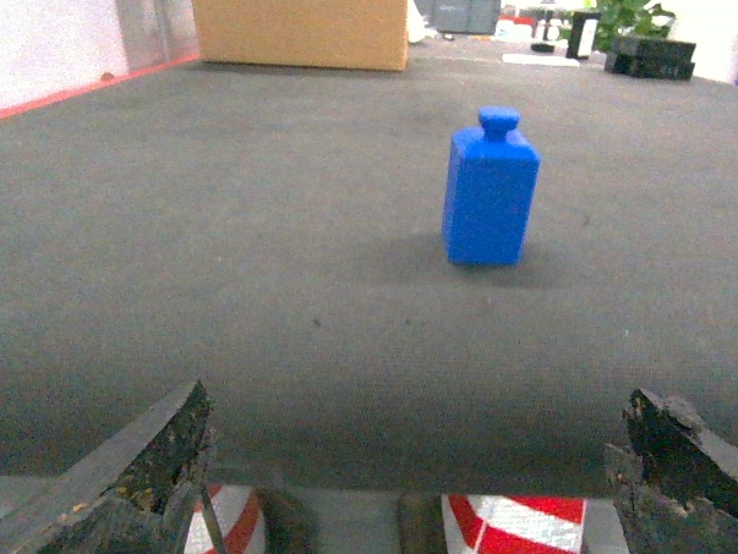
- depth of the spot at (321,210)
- 385 millimetres
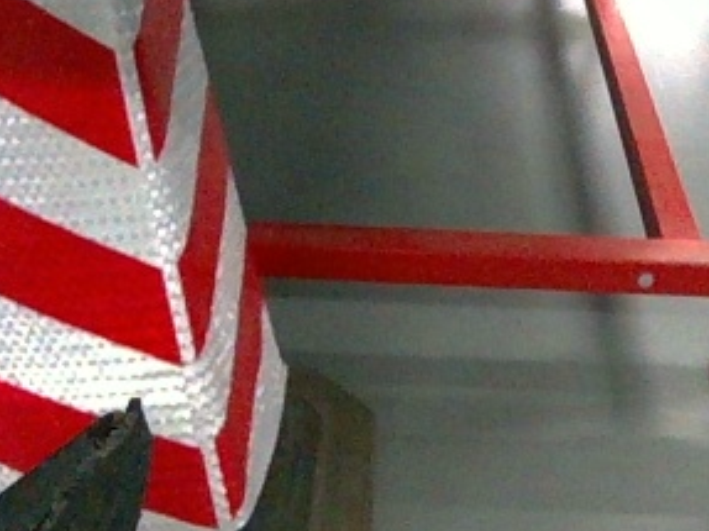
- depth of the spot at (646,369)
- 965 millimetres
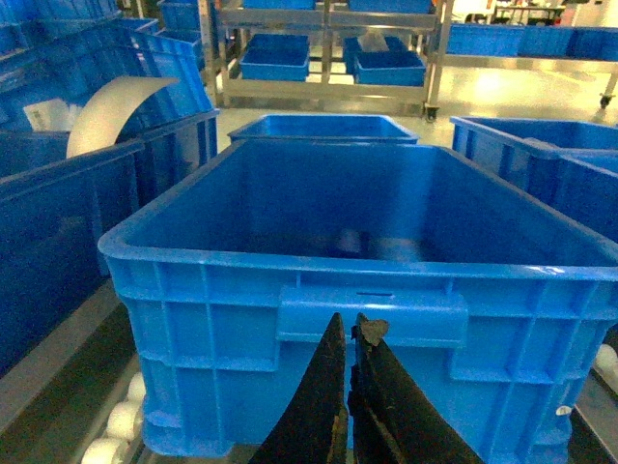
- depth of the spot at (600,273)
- 209 millimetres
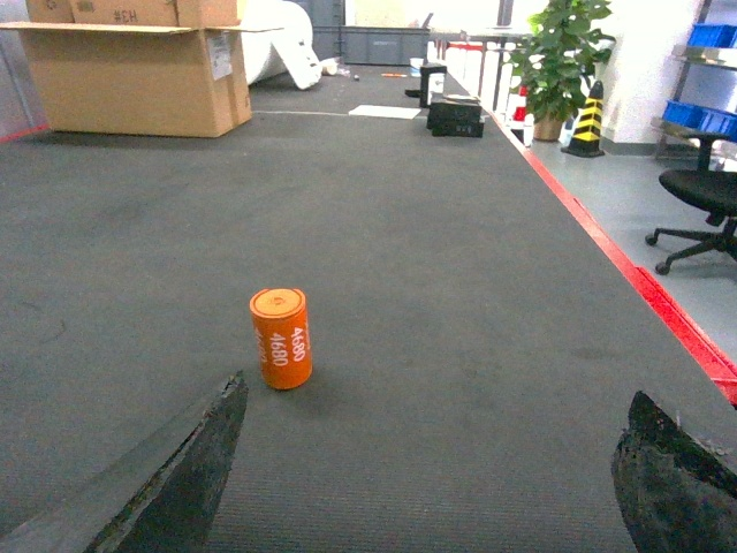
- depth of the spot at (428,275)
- 596 millimetres
